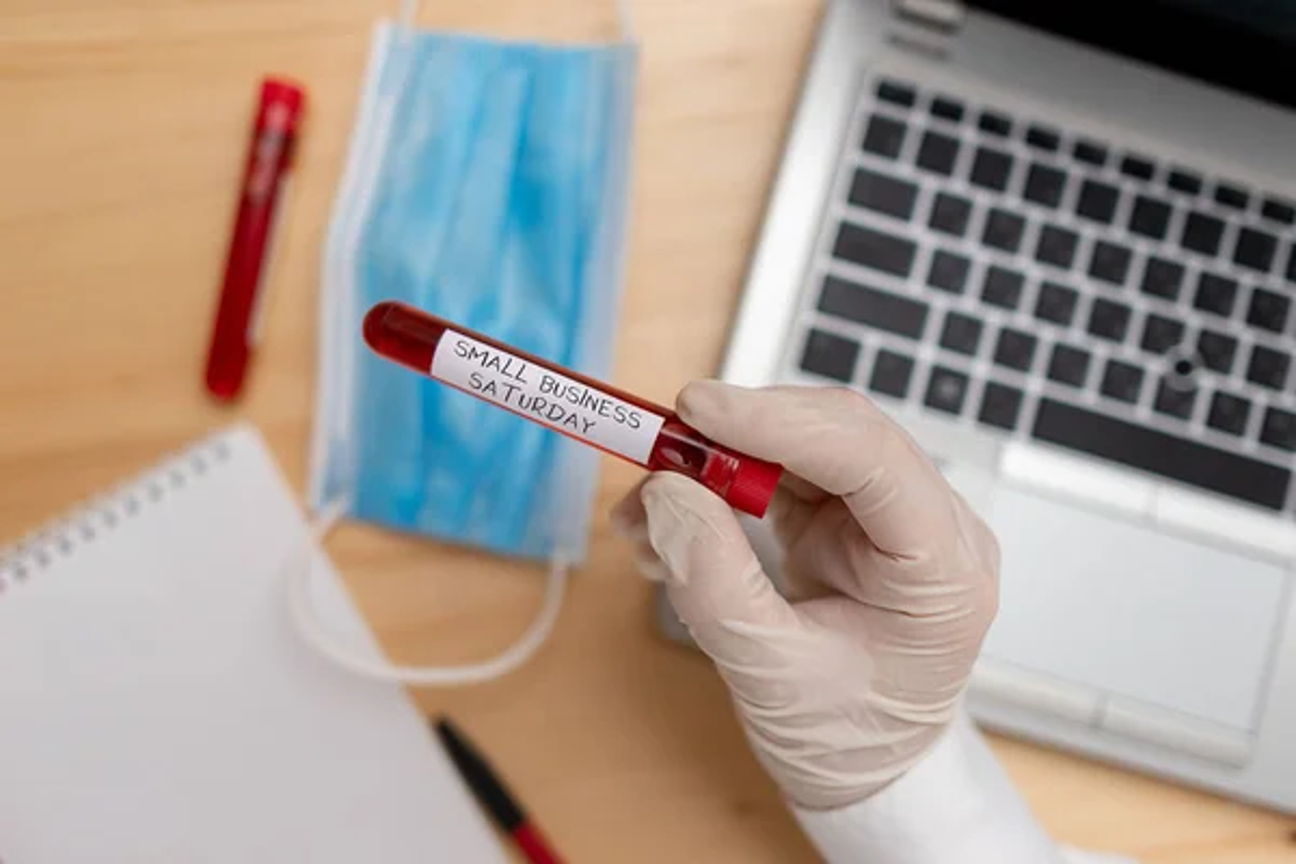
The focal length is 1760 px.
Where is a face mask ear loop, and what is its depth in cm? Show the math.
Location: (411, 672)
Endpoints: (288, 601), (543, 644)
Apparent size = √((543 − 288)² + (644 − 601)²) = 259 px
Real size ≈ 8.5 cm
Depth = focal length × real size / apparent size = 1760 × 8.5 / 259 = 57.8 cm
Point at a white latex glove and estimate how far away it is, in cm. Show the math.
Location: (839, 577)
Endpoints: (748, 392), (899, 776)
Apparent size = √((899 − 748)² + (776 − 392)²) = 413 px
Real size ≈ 12.2 cm
Depth = focal length × real size / apparent size = 1760 × 12.2 / 413 = 52.0 cm
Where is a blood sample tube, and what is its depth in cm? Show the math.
Location: (569, 402)
Endpoints: (366, 316), (772, 489)
Apparent size = √((772 − 366)² + (489 − 316)²) = 441 px
Real size ≈ 11.9 cm
Depth = focal length × real size / apparent size = 1760 × 11.9 / 441 = 47.5 cm
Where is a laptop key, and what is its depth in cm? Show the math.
Location: (1161, 454)
Endpoints: (1035, 415), (1286, 491)
Apparent size = √((1286 − 1035)² + (491 − 415)²) = 262 px
Real size ≈ 8.6 cm
Depth = focal length × real size / apparent size = 1760 × 8.6 / 262 = 57.8 cm
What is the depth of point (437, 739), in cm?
58.3
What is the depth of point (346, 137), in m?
0.593
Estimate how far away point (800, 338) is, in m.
0.570
